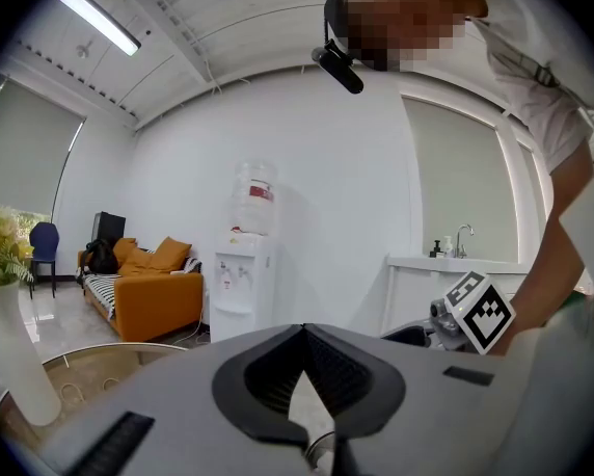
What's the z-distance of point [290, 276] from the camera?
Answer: ~41.5 in
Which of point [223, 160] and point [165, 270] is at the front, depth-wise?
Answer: point [165, 270]
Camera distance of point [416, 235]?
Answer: ~35.7 in
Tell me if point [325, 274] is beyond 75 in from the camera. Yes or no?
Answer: no
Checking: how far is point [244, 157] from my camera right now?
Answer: ~49.3 in
